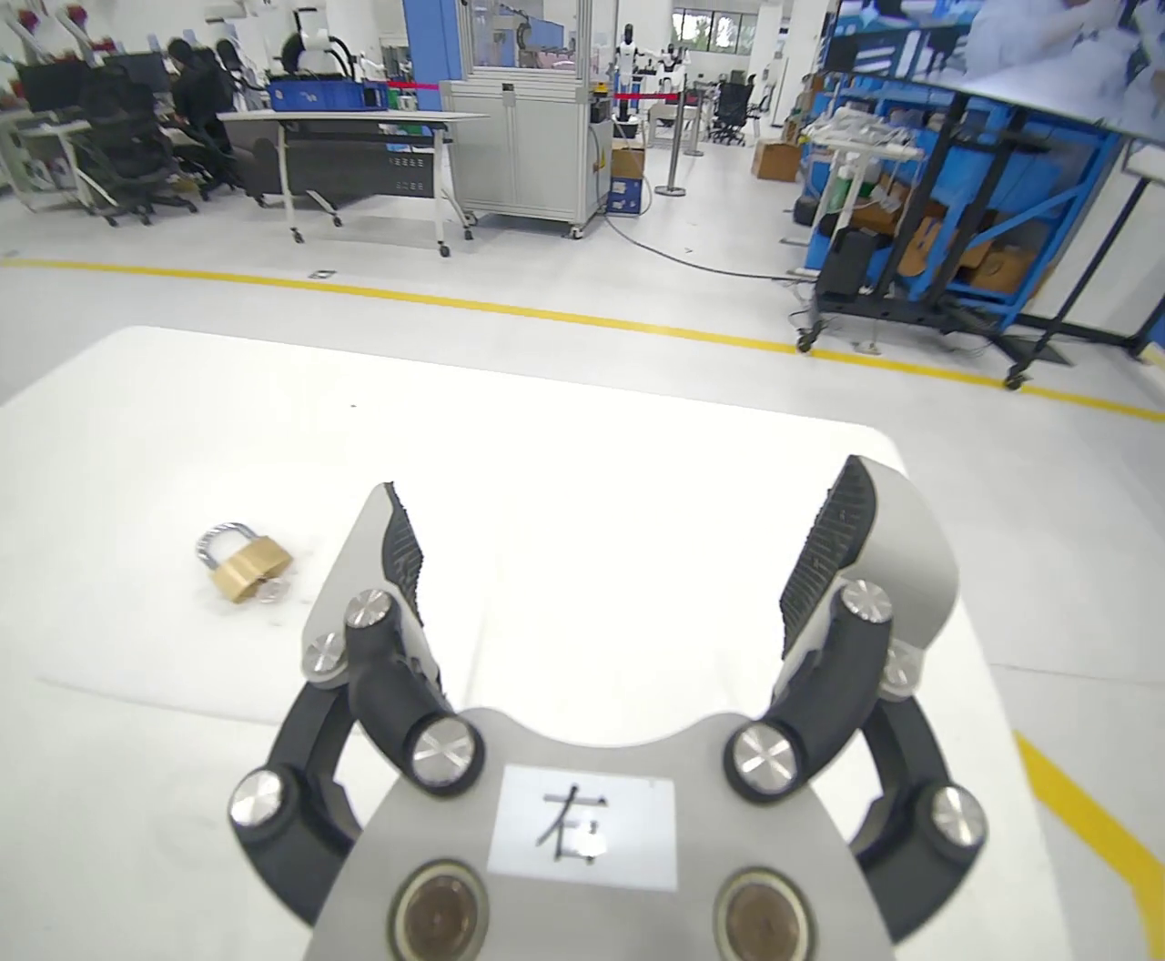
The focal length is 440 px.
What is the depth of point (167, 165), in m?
3.19
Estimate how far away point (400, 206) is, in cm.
346.8
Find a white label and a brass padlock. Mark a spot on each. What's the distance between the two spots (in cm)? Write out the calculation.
White label: at (564, 825), depth ≈ 5.2 cm
Brass padlock: at (252, 569), depth ≈ 29.9 cm
Gap in the image plane ≈ 24.2 cm
Depth gap = 29.9 - 5.2 = 24.7 cm
Straight-line distance = √(gap in the image plane² + depth gap²) = √(24.2² + 24.7²) = 34.6 cm
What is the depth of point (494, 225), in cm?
323.9
